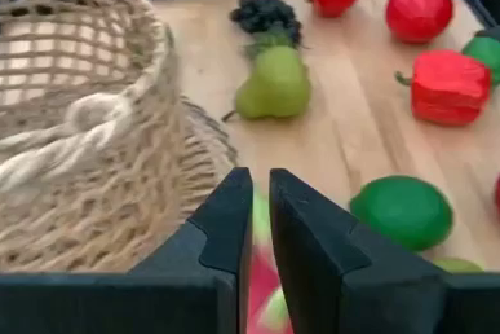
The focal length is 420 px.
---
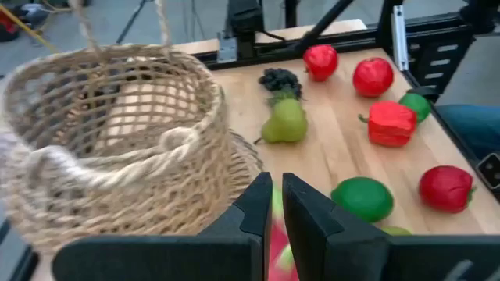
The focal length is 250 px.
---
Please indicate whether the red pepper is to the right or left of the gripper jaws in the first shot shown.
right
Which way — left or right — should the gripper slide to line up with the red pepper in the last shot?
right
